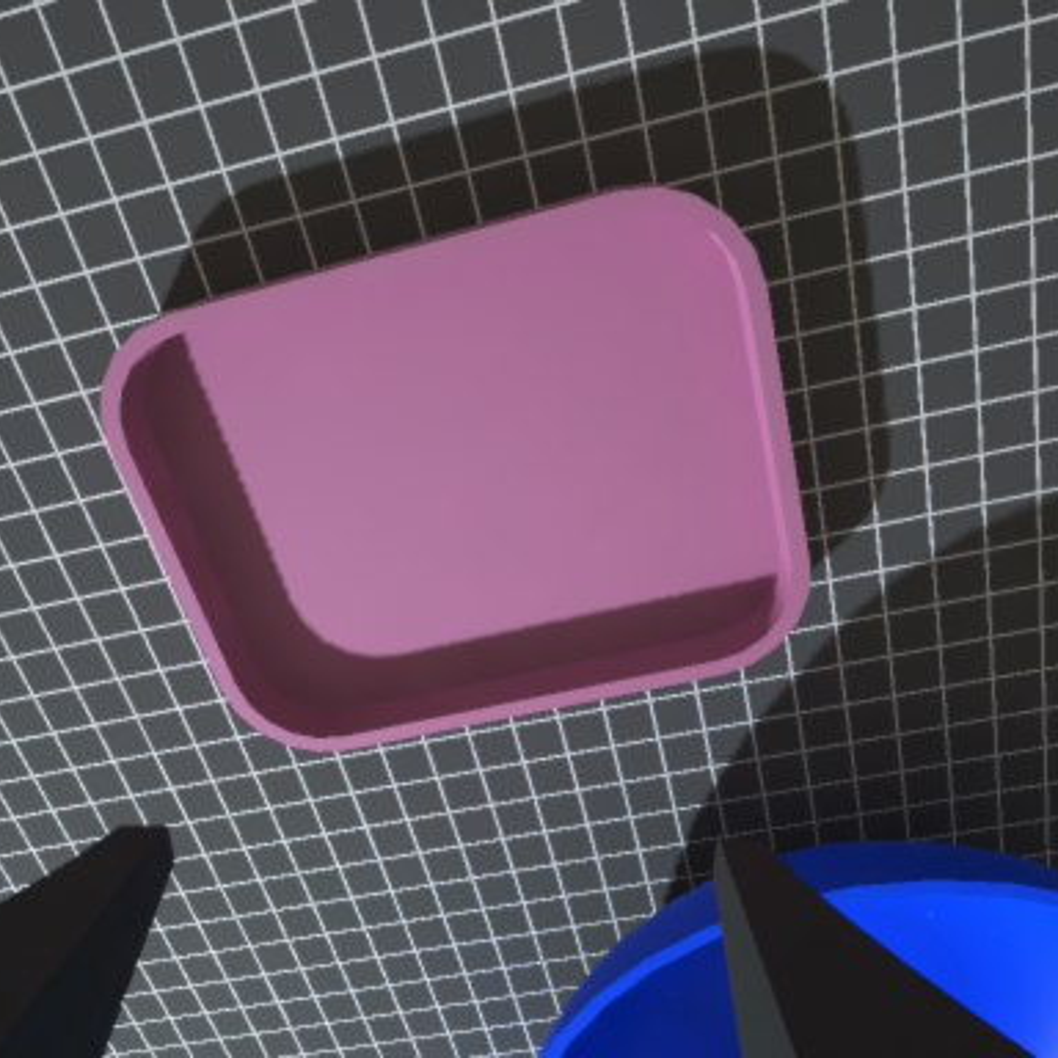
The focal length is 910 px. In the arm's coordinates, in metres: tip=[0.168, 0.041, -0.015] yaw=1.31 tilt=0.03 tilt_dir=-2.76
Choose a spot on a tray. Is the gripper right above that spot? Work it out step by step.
Tray: at (472, 472)
Spot straight below the gripper: (489, 565)
Gap right in the picture ≈ -0.003 m
Gap up in the picture ≈ 0.019 m
Picture right, in the arm's axes = (cos(yaw), sin(yaw)) = (cos(1.31), sin(1.31)) = (0.258, 0.966)
Picture up, in the arm's axes = (-sin(yaw), cos(yaw)) = (-0.966, 0.258)
Move = gap right × picture right + gap up × picture up = -0.003 × (0.258, 0.966) + 0.019 × (-0.966, 0.258) = (-0.019, 0.002) m
Goal = tip + move = (0.168, 0.041) + (-0.019, 0.002) = (0.149, 0.043) m
Length of the move = √((-0.019)² + 0.002²) = 0.019 m
Lined up (within 0.02 m)? 0.019 < 0.02, so yes
